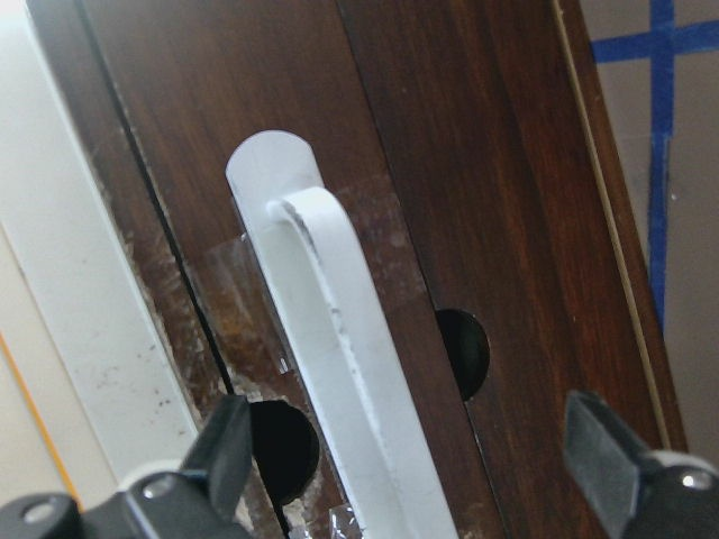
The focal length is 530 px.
In this image, the depth of the surface at (110,117) is roughly 15cm.
The segment joining the surface at (6,345) and the surface at (178,127) has a length of 8cm.
The distance from the surface at (110,117) to the surface at (24,374) is 8cm.
From the viewpoint of this photo, the surface at (281,84) is 17cm away.
The camera sees the surface at (3,213) at a depth of 15cm.
The 3D distance between the surface at (102,222) and the surface at (281,84) comes to 7cm.
